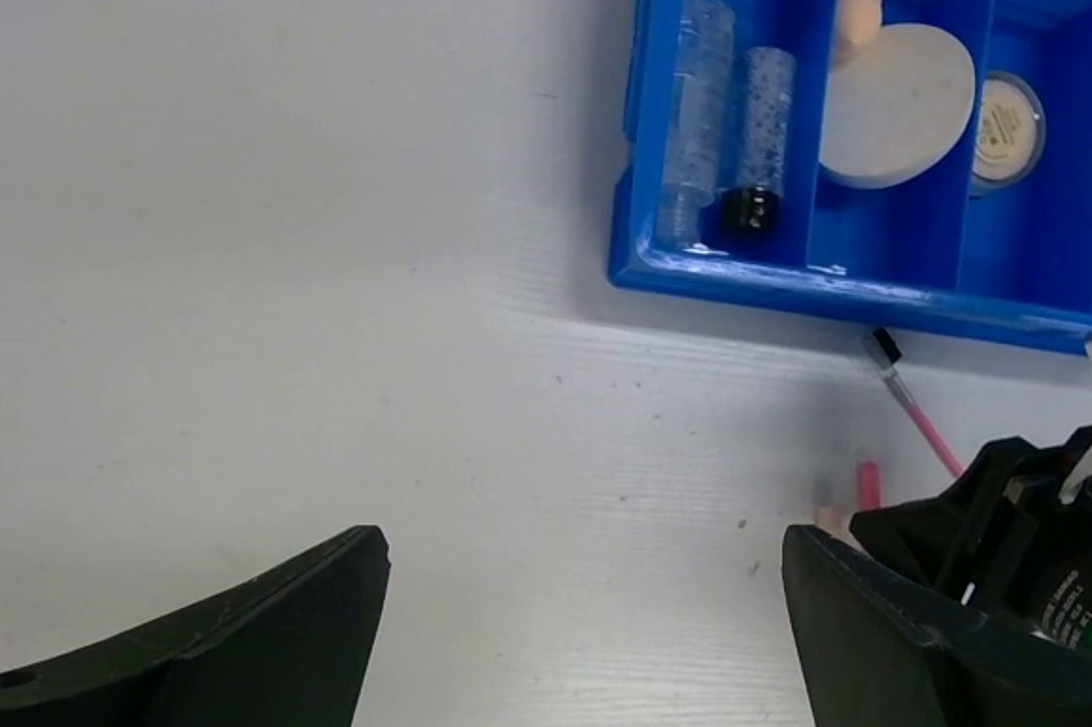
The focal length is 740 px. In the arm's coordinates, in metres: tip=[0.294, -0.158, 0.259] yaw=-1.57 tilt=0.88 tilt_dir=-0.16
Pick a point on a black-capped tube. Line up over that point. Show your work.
Black-capped tube: at (760, 138)
Going straight down, the gripper lands at: (506, 478)
Offset right in the image ≈ 0.124 m
Offset up in the image ≈ 0.170 m
Image right, in the arm's axes = (cos(yaw), sin(yaw)) = (cos(-1.57), sin(-1.57)) = (0.001, -1.000)
Image up, in the arm's axes = (-sin(yaw), cos(yaw)) = (1.000, 0.001)
Move = offset right × image right + offset up × image up = 0.124 × (0.001, -1.000) + 0.170 × (1.000, 0.001) = (0.170, -0.124) m
New position = tip + move = (0.294, -0.158) + (0.170, -0.124) = (0.464, -0.282) m
Length of the move = √(0.170² + (-0.124)²) = 0.210 m
Already lined up (within 0.02 m)? 0.210 ≥ 0.02, so no
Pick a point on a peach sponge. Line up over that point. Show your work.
Peach sponge: at (860, 25)
Going straight down, the gripper lands at: (506, 478)
Offset right in the image ≈ 0.171 m
Offset up in the image ≈ 0.225 m
Image right, in the arm's axes = (cos(yaw), sin(yaw)) = (cos(-1.57), sin(-1.57)) = (0.001, -1.000)
Image up, in the arm's axes = (-sin(yaw), cos(yaw)) = (1.000, 0.001)
Move = offset right × image right + offset up × image up = 0.171 × (0.001, -1.000) + 0.225 × (1.000, 0.001) = (0.225, -0.171) m
New position = tip + move = (0.294, -0.158) + (0.225, -0.171) = (0.519, -0.329) m
Length of the move = √(0.225² + (-0.171)²) = 0.283 m
Already lined up (within 0.02 m)? 0.283 ≥ 0.02, so no
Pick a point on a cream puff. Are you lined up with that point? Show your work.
Cream puff: at (900, 106)
Going straight down, the gripper lands at: (506, 478)
Offset right in the image ≈ 0.194 m
Offset up in the image ≈ 0.188 m
Image right, in the arm's axes = (cos(yaw), sin(yaw)) = (cos(-1.57), sin(-1.57)) = (0.001, -1.000)
Image up, in the arm's axes = (-sin(yaw), cos(yaw)) = (1.000, 0.001)
Move = offset right × image right + offset up × image up = 0.194 × (0.001, -1.000) + 0.188 × (1.000, 0.001) = (0.188, -0.194) m
New position = tip + move = (0.294, -0.158) + (0.188, -0.194) = (0.482, -0.352) m
Length of the move = √(0.188² + (-0.194)²) = 0.270 m
Lined up (within 0.02 m)? 0.270 ≥ 0.02, so no
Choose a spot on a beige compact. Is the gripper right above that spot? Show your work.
Beige compact: at (1006, 125)
Going straight down, the gripper lands at: (506, 478)
Offset right in the image ≈ 0.269 m
Offset up in the image ≈ 0.191 m
Image right, in the arm's axes = (cos(yaw), sin(yaw)) = (cos(-1.57), sin(-1.57)) = (0.001, -1.000)
Image up, in the arm's axes = (-sin(yaw), cos(yaw)) = (1.000, 0.001)
Move = offset right × image right + offset up × image up = 0.269 × (0.001, -1.000) + 0.191 × (1.000, 0.001) = (0.191, -0.269) m
New position = tip + move = (0.294, -0.158) + (0.191, -0.269) = (0.485, -0.427) m
Length of the move = √(0.191² + (-0.269)²) = 0.330 m
Lined up (within 0.02 m)? 0.330 ≥ 0.02, so no
